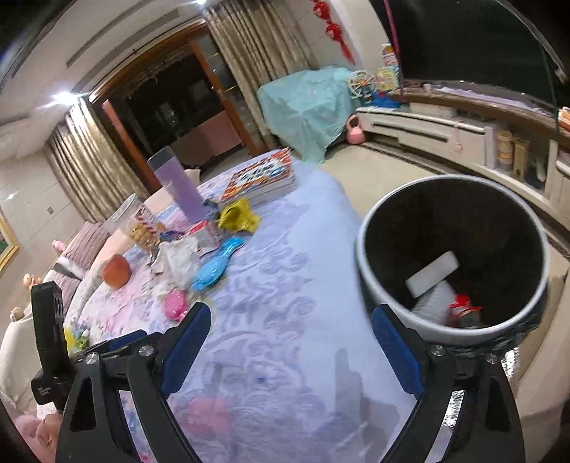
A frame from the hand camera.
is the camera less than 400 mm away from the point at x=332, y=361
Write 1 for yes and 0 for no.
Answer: 1
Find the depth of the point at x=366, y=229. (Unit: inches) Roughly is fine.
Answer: 8 in.
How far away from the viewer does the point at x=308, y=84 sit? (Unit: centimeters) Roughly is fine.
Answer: 160 cm.
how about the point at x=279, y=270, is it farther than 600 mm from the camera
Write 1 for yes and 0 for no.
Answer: 0
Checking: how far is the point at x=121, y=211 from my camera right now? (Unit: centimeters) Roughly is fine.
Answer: 43 cm.
